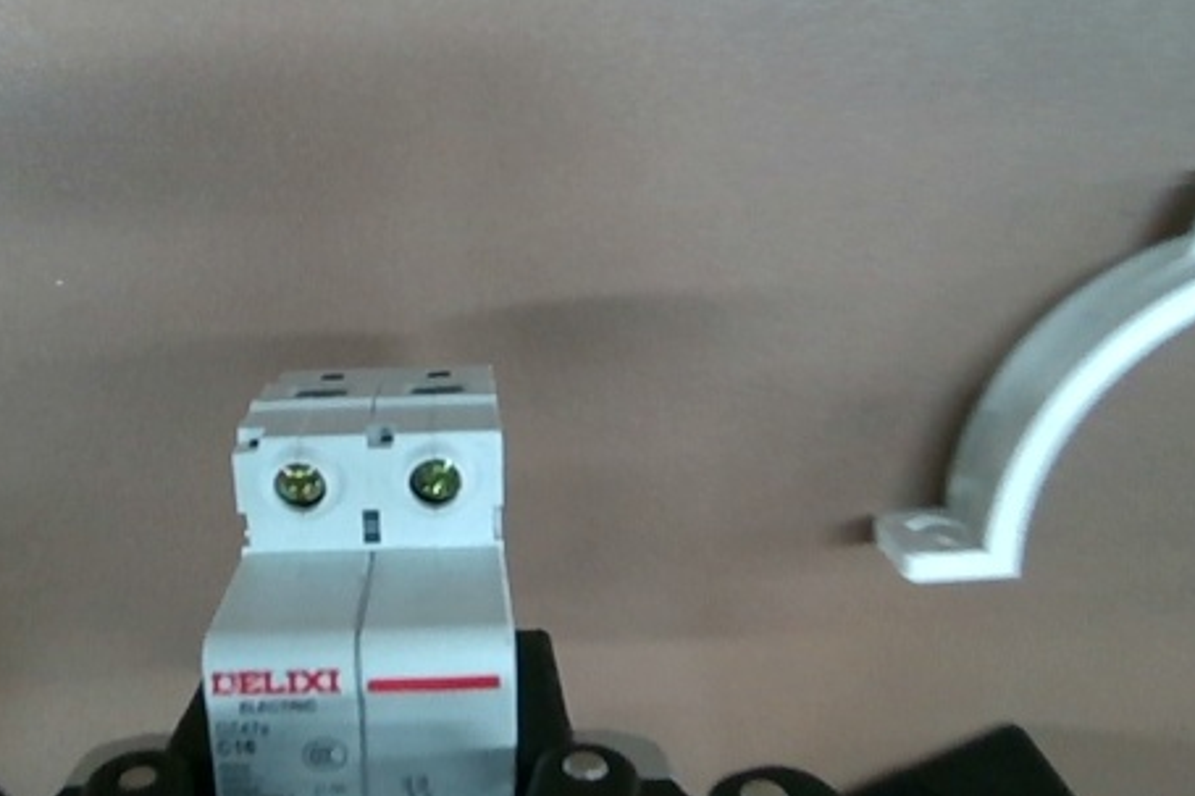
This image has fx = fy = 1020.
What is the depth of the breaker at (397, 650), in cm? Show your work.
True size: about 3.7 cm
Edges: (202, 657), (512, 646)
Size in the image = sqrt((512 - 202)^2 + (657 - 646)^2) = 310 px
Distance from the camera = focal length * true size / size in the image = 1020 * 3.7 / 310 = 12.2 cm
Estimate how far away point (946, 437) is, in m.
0.214
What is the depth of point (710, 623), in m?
0.229
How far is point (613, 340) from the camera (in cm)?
21.2
